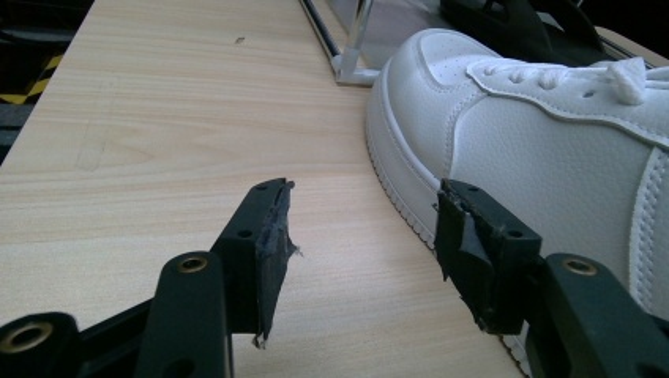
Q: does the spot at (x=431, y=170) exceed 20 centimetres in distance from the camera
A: No.
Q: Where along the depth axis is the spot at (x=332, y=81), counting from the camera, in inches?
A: 10.6 inches.
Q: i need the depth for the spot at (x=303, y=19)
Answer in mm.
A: 350 millimetres.
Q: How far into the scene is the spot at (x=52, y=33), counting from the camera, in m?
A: 1.280 metres.
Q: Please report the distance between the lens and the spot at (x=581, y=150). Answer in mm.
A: 114 millimetres.
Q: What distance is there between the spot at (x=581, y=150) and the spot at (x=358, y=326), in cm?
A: 10.1 centimetres.
